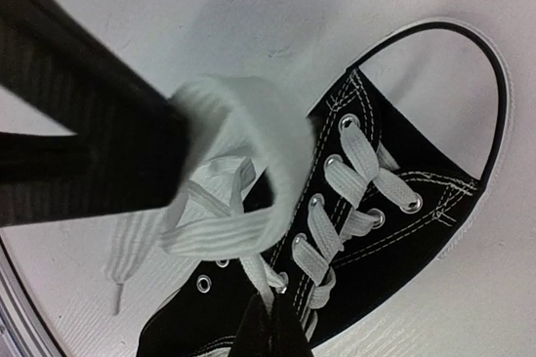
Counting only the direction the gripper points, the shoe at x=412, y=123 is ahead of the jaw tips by 4.9 centimetres.
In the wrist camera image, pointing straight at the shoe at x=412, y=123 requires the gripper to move up.
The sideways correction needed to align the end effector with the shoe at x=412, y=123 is 5.1 centimetres right.
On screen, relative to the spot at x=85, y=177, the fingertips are lower.
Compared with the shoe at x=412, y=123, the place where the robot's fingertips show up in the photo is lower.
